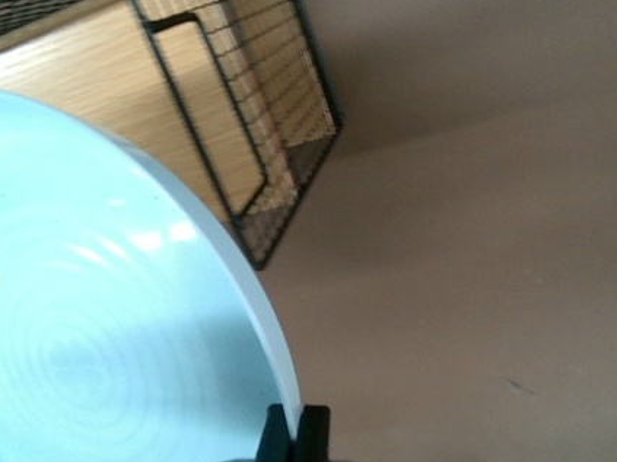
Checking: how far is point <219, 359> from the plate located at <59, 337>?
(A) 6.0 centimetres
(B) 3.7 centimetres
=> (A)
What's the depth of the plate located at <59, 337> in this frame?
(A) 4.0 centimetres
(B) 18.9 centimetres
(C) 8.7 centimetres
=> (B)
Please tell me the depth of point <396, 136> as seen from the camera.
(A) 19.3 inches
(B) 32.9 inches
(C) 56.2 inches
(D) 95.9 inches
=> (A)
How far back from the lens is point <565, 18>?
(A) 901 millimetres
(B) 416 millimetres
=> (B)
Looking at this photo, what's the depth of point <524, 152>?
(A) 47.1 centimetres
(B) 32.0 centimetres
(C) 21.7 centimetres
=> (A)
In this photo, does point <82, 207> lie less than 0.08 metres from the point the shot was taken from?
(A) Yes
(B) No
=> (B)
